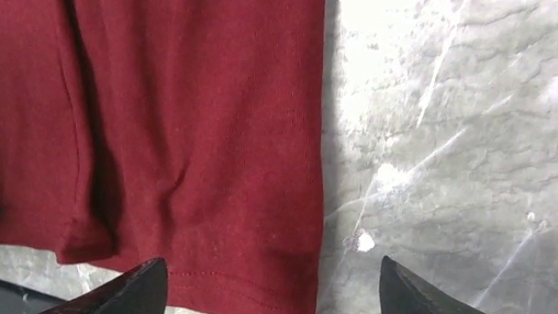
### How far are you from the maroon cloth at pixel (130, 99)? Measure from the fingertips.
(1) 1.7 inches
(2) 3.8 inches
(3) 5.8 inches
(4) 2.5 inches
2

